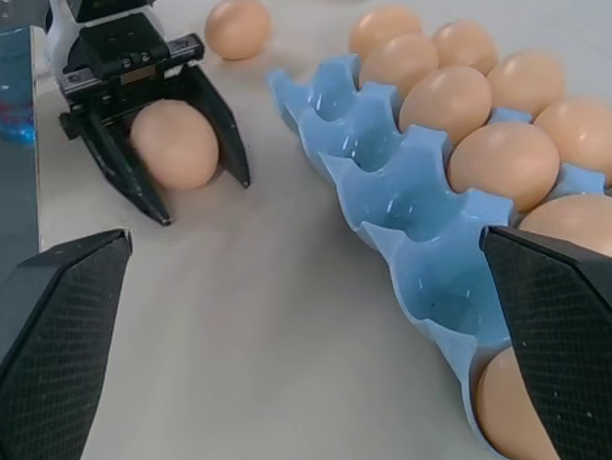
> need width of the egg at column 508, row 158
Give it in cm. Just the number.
4.0
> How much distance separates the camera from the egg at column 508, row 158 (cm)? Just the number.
20.6
